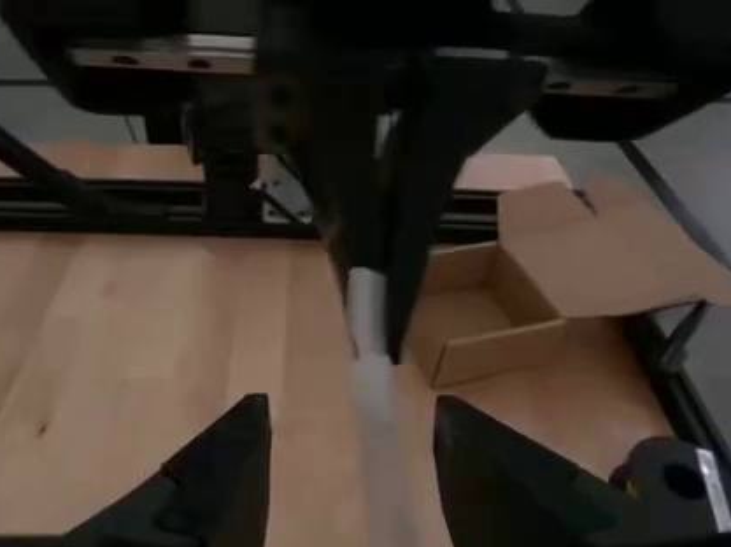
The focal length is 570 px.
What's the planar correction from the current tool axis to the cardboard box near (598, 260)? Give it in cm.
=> 24.6 centimeters to the right; 6.5 centimeters down
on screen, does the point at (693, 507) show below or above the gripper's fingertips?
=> below
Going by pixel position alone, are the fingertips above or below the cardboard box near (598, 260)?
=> below
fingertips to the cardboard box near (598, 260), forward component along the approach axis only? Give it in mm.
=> 361 millimeters
